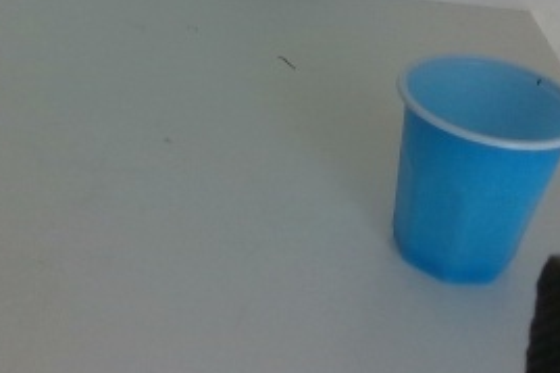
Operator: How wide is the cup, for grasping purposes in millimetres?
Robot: A grasp on the cup requires a jaw opening of about 56 mm.
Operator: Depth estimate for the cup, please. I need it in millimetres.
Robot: The depth of the cup is 364 mm.
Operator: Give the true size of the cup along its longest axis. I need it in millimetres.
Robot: From one end to the other, the cup is roughly 92 mm.
